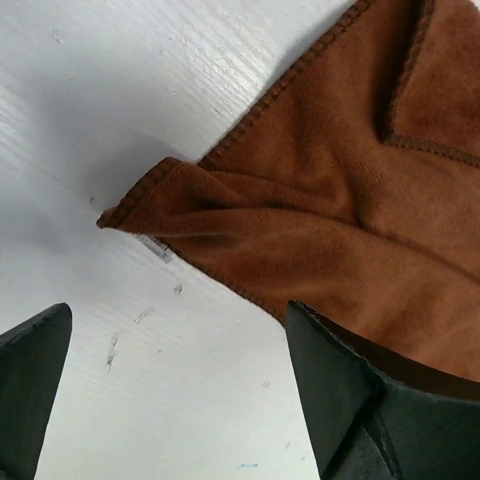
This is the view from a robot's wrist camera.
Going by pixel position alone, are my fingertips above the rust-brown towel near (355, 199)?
No.
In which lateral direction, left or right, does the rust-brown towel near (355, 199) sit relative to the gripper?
Right.
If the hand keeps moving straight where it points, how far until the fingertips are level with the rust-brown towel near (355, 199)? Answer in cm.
5.8 cm.
